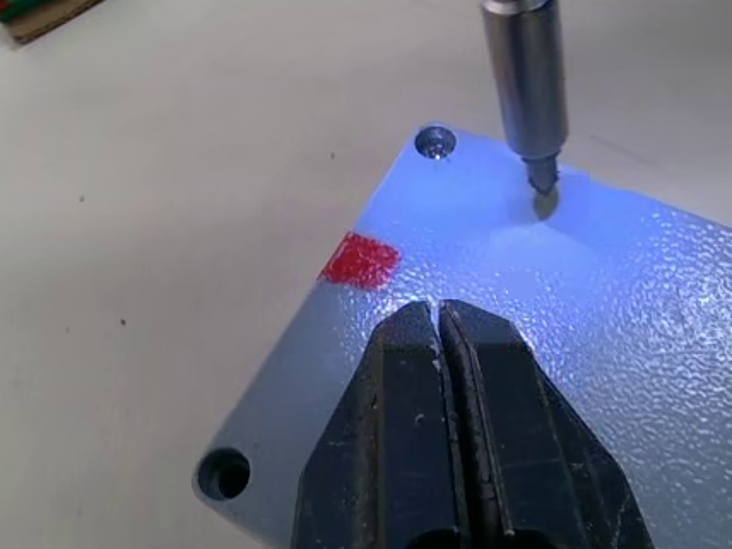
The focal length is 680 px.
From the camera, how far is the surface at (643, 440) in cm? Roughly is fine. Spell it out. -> nine centimetres
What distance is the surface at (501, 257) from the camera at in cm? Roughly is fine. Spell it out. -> eleven centimetres
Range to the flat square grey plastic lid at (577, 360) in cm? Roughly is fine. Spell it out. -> ten centimetres
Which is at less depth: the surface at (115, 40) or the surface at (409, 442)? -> the surface at (409, 442)
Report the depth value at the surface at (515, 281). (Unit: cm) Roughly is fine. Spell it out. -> eleven centimetres
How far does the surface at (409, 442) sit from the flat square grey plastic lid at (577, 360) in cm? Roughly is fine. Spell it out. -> five centimetres
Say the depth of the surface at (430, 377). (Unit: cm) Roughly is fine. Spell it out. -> eight centimetres
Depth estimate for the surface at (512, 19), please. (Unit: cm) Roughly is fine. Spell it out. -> nine centimetres
